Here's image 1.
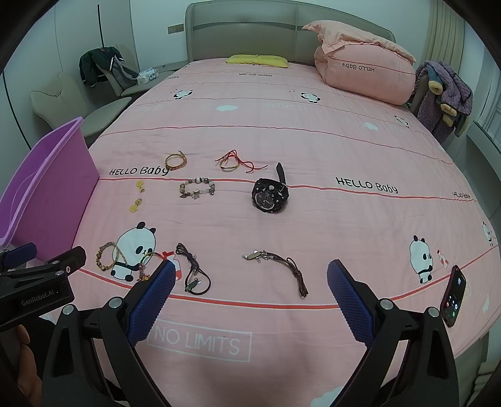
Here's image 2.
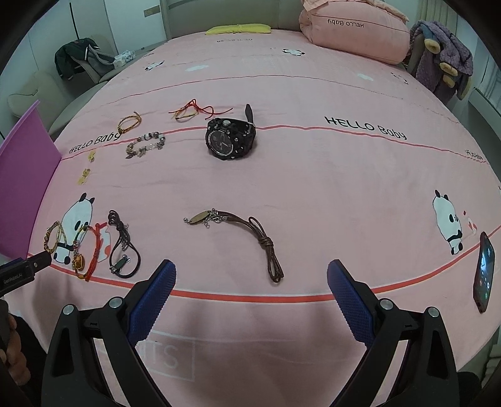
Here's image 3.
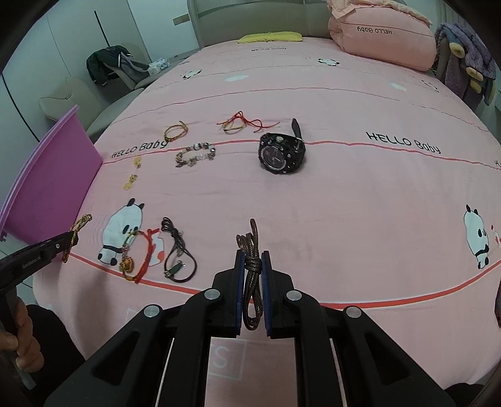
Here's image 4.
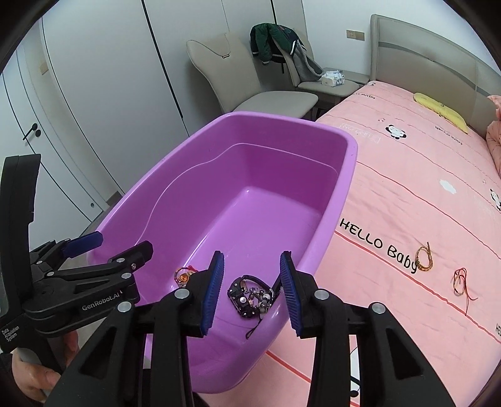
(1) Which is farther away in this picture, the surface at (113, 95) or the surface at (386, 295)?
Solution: The surface at (113, 95) is more distant.
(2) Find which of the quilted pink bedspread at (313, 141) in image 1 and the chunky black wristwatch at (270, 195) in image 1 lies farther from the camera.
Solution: The more distant is the quilted pink bedspread.
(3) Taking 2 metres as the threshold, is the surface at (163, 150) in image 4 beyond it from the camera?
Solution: No
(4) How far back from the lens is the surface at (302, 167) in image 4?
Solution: Its depth is about 0.335 metres.
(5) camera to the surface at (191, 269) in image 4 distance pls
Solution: I'd say 0.349 metres.
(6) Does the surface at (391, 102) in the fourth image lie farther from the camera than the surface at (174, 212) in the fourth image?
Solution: Yes
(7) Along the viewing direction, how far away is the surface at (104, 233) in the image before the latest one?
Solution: Approximately 0.261 metres.
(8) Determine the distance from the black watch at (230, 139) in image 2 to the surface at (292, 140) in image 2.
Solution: Around 0.095 metres, point to point.
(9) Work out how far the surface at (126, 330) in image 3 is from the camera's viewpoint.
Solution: The depth is 0.048 metres.
